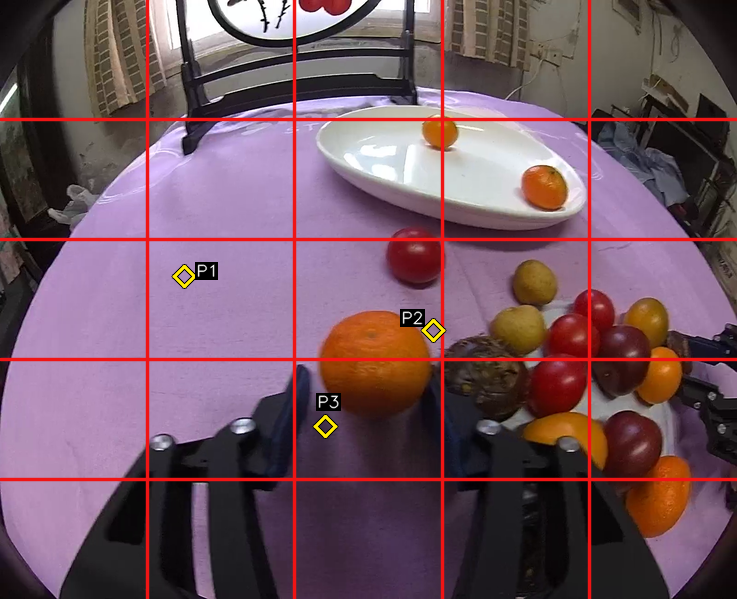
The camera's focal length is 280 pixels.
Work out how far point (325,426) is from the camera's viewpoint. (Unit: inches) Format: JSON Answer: {"estimate_in": 4.4}
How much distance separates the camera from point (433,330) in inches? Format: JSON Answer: {"estimate_in": 5.5}
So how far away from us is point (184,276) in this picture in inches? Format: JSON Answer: {"estimate_in": 6.3}
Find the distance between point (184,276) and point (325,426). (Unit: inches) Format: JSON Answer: {"estimate_in": 5.2}
